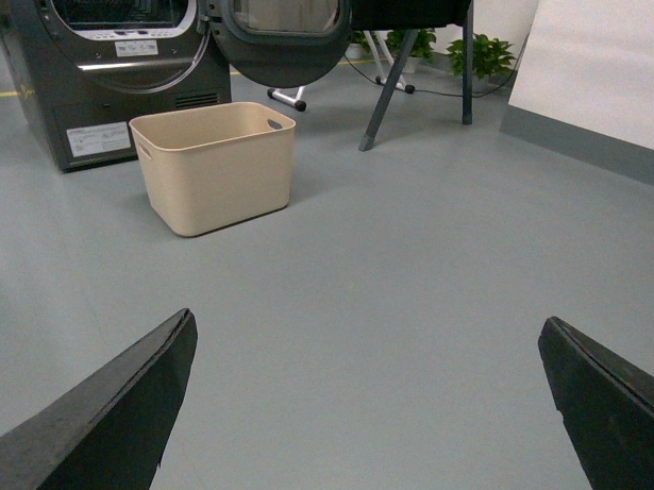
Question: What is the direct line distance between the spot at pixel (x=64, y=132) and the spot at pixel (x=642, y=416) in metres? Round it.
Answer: 1.50

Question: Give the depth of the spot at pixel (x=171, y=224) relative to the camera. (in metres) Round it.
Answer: 1.07

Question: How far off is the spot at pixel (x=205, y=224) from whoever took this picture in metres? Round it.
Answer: 1.09

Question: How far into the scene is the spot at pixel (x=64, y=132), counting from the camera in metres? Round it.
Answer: 1.26

